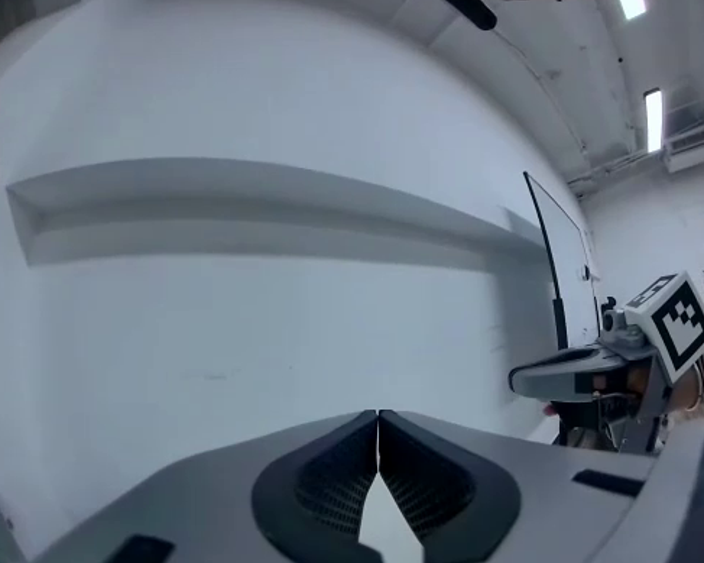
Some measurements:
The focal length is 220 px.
1. In three-dimensional space, how far apart are the spot at [305, 265] and the long ledge near [272, 203]? Answer 'none' if you can't see it.
Approximately 20.9 cm.
